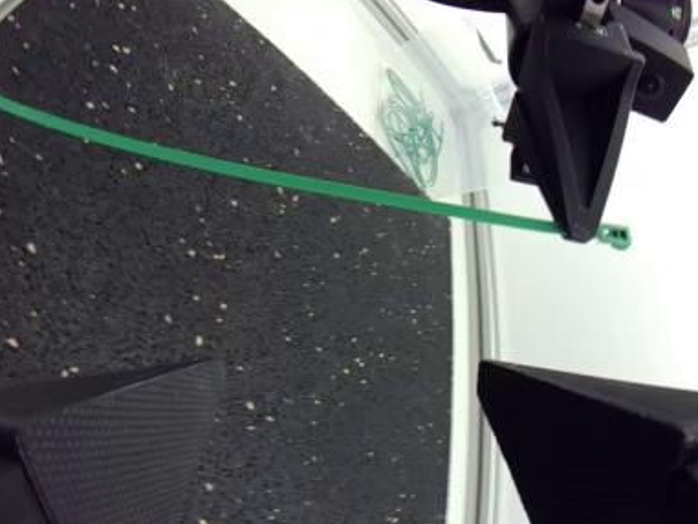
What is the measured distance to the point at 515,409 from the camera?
81 mm

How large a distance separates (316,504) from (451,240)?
437 mm

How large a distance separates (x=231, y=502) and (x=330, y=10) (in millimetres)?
624

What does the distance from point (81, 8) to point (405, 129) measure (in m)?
0.46

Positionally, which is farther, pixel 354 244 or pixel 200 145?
pixel 354 244

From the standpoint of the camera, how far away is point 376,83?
0.59m

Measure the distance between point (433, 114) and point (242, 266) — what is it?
1.141 feet

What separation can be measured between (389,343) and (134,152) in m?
0.30

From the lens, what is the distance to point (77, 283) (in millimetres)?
203

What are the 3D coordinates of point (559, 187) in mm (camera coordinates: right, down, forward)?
(73, -26, 131)

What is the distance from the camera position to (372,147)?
50.3 cm

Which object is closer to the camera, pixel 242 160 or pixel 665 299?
pixel 242 160

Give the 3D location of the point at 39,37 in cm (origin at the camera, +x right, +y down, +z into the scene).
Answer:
(-21.3, -15.4, 19.5)

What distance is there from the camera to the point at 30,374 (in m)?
0.17

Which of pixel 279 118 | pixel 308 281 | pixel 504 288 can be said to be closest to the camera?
pixel 308 281

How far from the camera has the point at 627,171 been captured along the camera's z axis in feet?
1.95

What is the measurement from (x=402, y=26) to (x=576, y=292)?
0.57m

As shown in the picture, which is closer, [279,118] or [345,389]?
[345,389]

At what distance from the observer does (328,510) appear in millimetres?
299

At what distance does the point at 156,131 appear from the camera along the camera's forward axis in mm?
267

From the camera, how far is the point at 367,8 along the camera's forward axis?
0.66 meters

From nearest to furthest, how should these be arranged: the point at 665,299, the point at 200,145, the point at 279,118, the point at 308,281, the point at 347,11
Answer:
the point at 200,145 < the point at 308,281 < the point at 279,118 < the point at 665,299 < the point at 347,11

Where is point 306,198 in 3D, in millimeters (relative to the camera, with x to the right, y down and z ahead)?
(-39, -58, 380)
